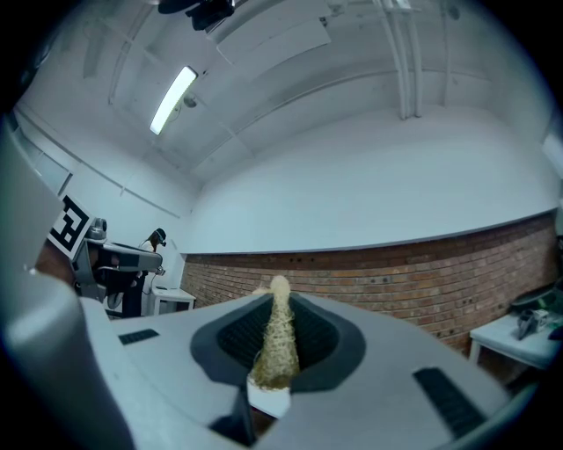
**How far into the scene is the spot at pixel (288, 132), counting from the camera?**
5.5 feet

**Depth of the spot at pixel (379, 129) from the viewer?**
3.4 feet

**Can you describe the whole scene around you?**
Your pale gripper with dark pads fills the lower part of the view, with a tan, spongy-looking object between its jaws. Beyond it is a room with white upper walls, brick along the lower part and a lit fixture on the ceiling. Machinery with a black-and-white square marker stands on the left, and a white table with some items on it is on the right.

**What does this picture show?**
A fisheye view from your gripper shows a yellowish, rough-textured object between the jaws, in a white-walled room with a band of brick.

**Determine whether the yellow scrubbing sponge near (278, 339) or the spot at pixel (392, 296) is closer to the camera.**
The yellow scrubbing sponge near (278, 339)

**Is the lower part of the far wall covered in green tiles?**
No, it's reddish-brown brick.

